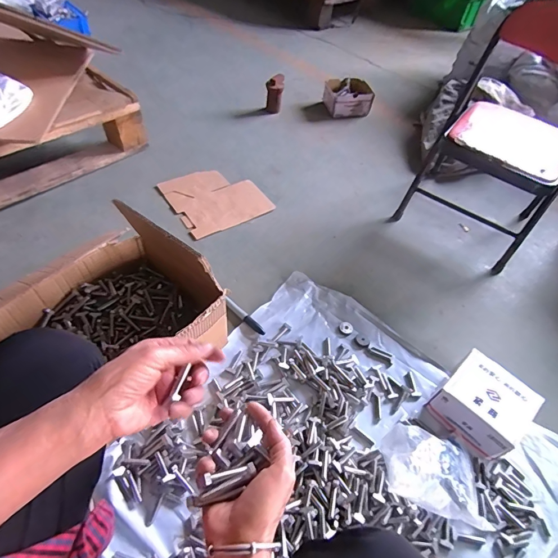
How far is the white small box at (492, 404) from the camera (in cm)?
73.0
